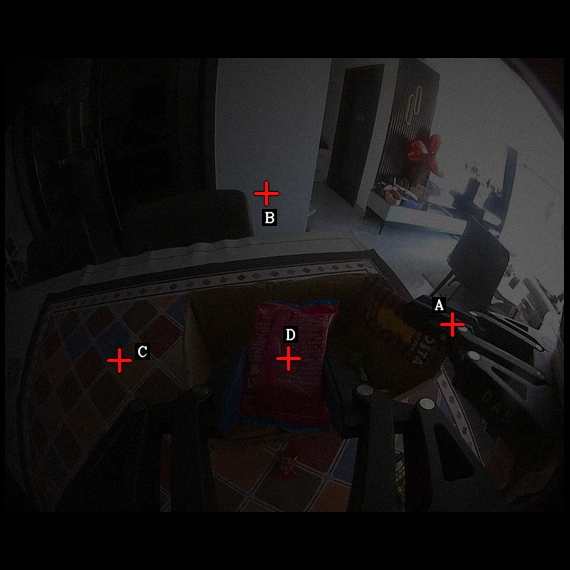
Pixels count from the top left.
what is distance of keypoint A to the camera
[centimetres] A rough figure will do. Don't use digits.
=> nine centimetres
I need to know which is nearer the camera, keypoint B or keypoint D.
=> keypoint D
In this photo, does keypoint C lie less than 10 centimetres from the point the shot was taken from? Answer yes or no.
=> no
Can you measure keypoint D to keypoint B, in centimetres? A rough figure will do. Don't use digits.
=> one hundred twenty-nine centimetres
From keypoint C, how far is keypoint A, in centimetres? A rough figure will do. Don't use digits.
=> forty-three centimetres
